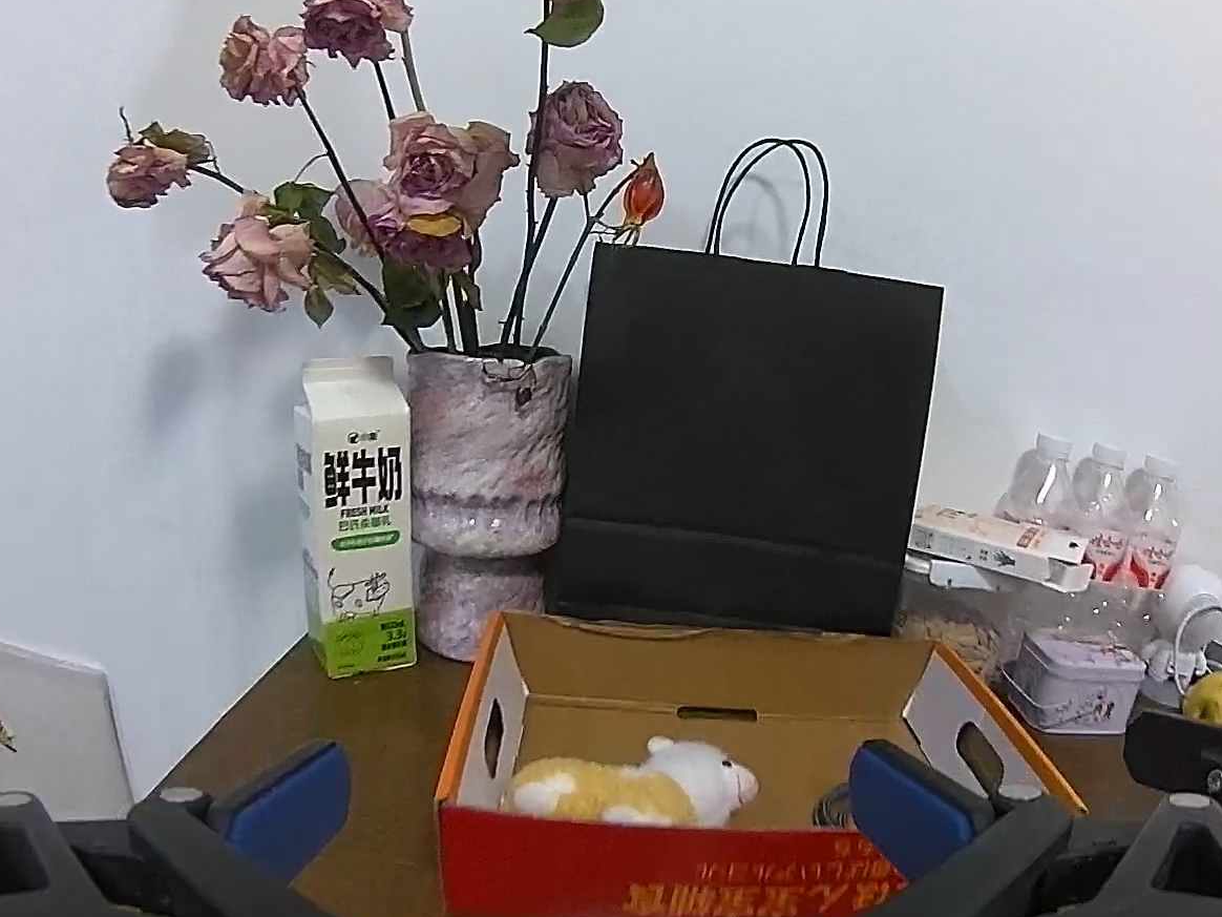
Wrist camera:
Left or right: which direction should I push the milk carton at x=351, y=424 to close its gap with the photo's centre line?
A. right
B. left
A. right
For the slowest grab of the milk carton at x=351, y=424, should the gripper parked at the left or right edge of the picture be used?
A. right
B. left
A. right
